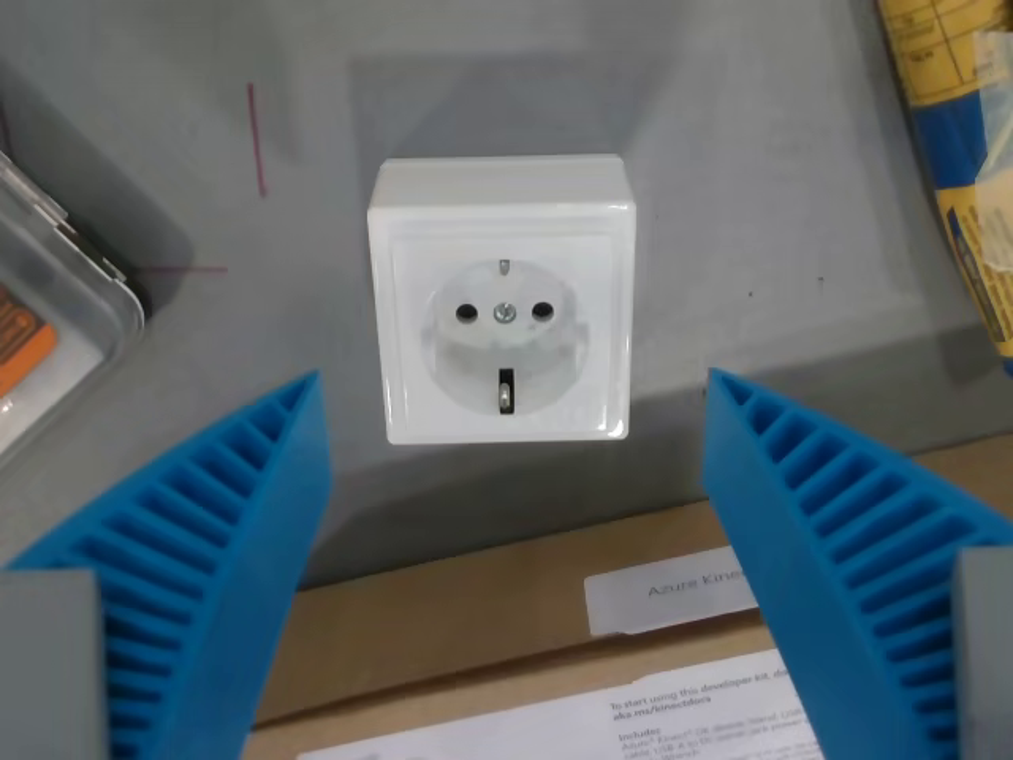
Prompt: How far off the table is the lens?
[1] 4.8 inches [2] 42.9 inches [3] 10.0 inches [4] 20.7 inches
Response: 3

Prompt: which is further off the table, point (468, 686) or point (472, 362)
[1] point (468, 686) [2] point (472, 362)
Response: 1

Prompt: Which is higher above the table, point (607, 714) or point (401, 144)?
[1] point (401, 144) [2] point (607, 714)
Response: 2

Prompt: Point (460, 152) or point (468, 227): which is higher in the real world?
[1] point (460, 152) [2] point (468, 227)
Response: 2

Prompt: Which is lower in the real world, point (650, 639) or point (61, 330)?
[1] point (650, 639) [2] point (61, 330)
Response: 2

